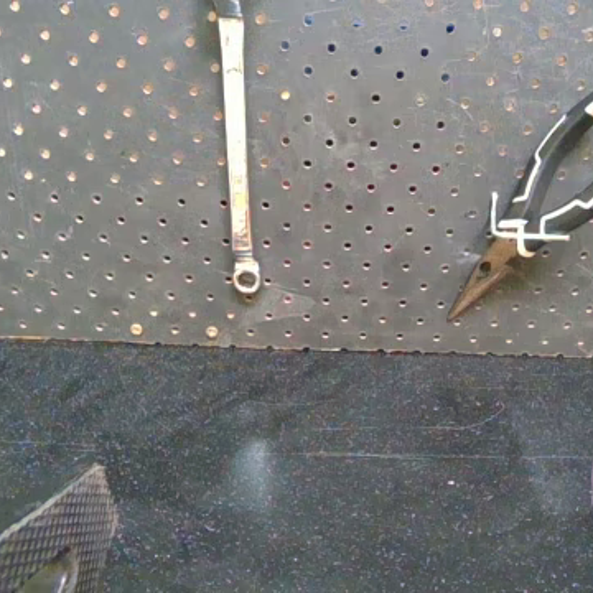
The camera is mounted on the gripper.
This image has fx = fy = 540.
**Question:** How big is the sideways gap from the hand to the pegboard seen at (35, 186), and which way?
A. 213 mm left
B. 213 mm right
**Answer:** A.

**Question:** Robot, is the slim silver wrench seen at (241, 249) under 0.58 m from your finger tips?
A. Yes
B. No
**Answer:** A.

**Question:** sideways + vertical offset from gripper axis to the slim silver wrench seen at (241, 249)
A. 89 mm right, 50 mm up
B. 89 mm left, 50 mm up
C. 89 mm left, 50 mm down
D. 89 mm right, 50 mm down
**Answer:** C.

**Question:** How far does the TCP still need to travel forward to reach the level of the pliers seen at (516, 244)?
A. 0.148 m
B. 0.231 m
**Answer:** B.

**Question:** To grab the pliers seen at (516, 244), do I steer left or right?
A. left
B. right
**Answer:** B.

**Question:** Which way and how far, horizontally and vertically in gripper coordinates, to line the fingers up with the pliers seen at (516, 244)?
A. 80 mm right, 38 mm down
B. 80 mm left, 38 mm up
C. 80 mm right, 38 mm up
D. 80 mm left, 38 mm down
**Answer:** A.

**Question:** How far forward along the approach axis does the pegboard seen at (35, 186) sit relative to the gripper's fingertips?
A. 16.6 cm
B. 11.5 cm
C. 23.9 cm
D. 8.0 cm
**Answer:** C.

